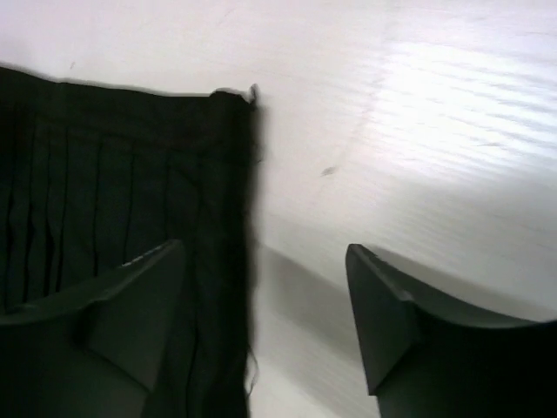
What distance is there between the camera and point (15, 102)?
339 mm

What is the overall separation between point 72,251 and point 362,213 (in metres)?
0.26

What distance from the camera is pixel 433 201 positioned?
14.0 centimetres

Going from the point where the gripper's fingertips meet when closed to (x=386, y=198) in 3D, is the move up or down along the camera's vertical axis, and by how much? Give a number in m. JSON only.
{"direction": "up", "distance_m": 0.024}

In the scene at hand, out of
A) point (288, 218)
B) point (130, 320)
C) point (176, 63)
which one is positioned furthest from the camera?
point (176, 63)

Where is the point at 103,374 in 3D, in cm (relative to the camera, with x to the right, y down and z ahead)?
(-4.3, 4.0, 8.3)

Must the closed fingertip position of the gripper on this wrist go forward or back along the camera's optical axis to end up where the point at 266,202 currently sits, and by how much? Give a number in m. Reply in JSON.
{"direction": "forward", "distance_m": 0.038}

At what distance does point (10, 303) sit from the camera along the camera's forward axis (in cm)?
38.7

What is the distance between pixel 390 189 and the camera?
0.15 m

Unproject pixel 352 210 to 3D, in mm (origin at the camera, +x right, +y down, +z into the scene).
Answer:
(34, -2, 160)

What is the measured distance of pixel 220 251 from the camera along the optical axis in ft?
0.64

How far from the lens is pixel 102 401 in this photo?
0.08 metres

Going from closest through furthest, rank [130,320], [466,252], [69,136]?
[130,320]
[466,252]
[69,136]

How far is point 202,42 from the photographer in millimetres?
207

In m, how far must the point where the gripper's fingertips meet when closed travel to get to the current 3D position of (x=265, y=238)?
0.04

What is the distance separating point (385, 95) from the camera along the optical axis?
0.484ft

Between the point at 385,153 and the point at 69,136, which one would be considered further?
the point at 69,136

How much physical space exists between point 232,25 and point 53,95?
204mm

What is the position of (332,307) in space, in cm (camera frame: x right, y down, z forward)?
(2.7, 4.7, 16.9)

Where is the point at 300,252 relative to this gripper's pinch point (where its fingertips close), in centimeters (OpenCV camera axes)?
(1.8, 0.3, 2.8)

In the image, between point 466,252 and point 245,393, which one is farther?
point 245,393

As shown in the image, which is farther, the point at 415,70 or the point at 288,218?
the point at 288,218

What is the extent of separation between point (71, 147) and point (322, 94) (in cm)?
23.0

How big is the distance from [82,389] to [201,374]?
0.15 metres

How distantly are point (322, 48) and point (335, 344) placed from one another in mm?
145

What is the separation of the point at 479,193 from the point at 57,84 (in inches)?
13.12

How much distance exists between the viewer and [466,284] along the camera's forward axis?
135 millimetres
